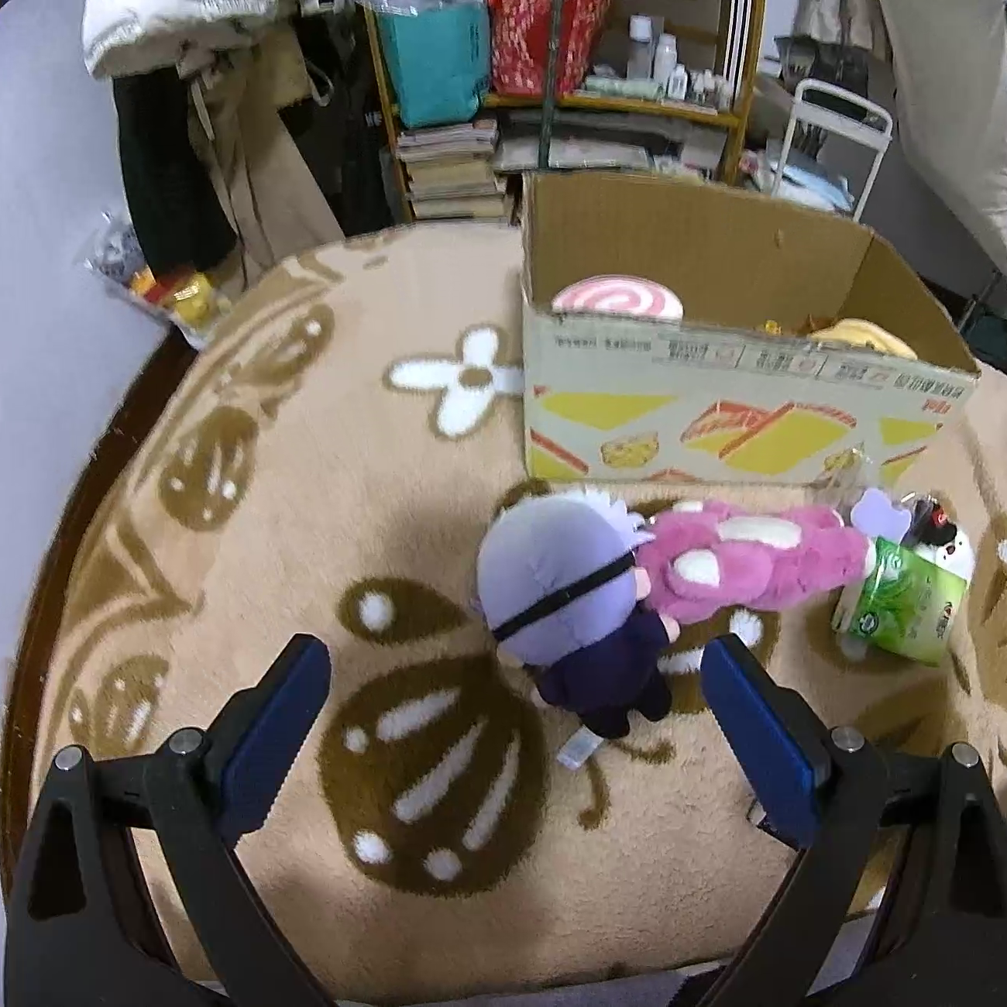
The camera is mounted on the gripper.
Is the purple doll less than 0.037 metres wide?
no
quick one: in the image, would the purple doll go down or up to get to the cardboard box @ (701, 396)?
up
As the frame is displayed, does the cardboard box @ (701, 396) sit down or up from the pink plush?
up
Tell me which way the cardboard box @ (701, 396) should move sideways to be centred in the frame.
left
